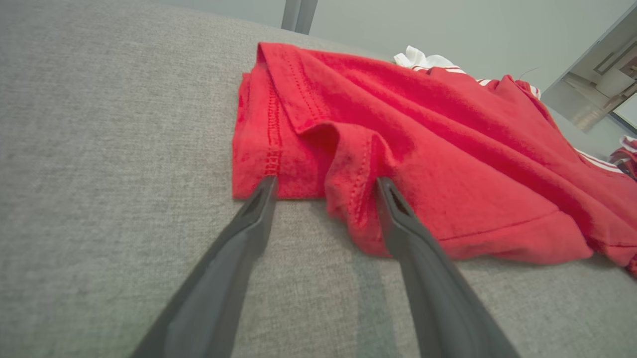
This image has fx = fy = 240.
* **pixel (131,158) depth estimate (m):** 0.098
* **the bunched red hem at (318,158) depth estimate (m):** 0.112
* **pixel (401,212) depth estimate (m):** 0.085
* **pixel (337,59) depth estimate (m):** 0.152
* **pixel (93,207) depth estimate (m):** 0.082
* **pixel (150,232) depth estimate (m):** 0.083
